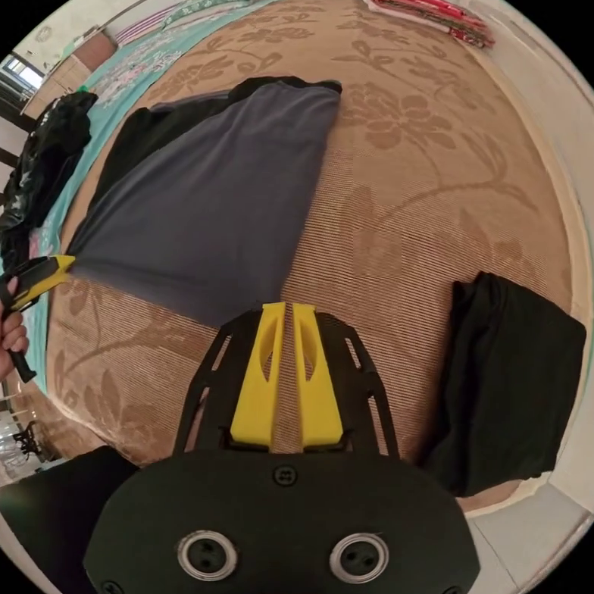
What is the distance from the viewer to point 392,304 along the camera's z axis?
0.194 meters

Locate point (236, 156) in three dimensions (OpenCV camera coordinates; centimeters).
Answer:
(-7.2, -17.4, 22.4)

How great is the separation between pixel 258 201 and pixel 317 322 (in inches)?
6.53

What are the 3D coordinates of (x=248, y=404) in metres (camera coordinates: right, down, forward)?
(-0.016, 0.036, 0.065)

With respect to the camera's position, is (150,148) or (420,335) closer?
(420,335)

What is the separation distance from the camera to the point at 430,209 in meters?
0.201

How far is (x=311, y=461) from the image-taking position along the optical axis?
4.5 cm

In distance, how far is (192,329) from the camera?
0.680 ft

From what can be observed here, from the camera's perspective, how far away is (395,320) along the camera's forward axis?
192 millimetres

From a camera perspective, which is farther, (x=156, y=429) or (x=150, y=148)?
(x=150, y=148)

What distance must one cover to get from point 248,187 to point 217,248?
0.077 m

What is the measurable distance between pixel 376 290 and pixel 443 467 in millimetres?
196

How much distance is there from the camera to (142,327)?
0.691 feet

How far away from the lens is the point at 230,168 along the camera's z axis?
0.726 ft

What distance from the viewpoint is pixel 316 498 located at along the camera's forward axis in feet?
0.120

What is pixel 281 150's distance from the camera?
0.723 feet

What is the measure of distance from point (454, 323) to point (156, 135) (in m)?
0.487

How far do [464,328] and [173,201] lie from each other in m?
0.350

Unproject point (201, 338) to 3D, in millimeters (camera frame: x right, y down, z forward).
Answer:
(-99, 42, 205)

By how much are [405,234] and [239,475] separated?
0.230 m
